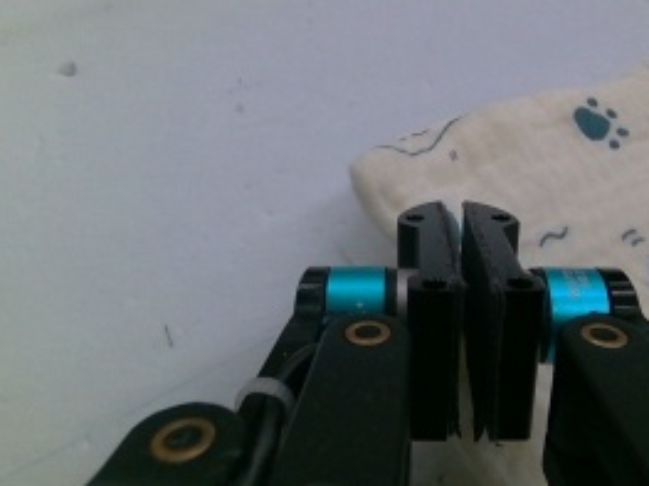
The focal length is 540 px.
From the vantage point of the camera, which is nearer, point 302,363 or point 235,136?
point 302,363

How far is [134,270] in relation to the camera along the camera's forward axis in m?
0.136

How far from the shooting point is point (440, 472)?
3.45 inches

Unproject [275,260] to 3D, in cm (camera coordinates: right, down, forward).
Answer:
(-1.1, 0.4, 13.4)

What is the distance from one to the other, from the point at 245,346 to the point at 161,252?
0.112 ft

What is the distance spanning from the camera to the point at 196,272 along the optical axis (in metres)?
0.134

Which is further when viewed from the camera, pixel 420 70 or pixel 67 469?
pixel 420 70

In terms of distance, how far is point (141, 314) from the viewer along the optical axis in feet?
0.423

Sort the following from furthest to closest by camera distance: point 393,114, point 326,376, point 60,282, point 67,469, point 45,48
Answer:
point 45,48 > point 393,114 > point 60,282 > point 67,469 > point 326,376

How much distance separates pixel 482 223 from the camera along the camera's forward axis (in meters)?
0.093

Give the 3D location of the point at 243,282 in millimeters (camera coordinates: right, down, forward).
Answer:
(-19, 9, 131)

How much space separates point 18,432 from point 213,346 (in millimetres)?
40

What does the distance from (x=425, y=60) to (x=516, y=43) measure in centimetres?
3.2

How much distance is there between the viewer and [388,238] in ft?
0.388

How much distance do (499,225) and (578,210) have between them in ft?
0.133

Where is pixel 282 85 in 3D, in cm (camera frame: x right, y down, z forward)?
(-1.3, -4.9, 16.8)

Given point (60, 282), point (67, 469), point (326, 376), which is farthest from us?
point (60, 282)

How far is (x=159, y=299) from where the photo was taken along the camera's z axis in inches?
5.14

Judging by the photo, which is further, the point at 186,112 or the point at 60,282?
the point at 186,112

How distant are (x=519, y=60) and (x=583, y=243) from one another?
0.079 metres

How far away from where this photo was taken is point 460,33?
0.575 feet

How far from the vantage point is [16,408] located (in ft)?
0.394

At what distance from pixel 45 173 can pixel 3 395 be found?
6.1 centimetres
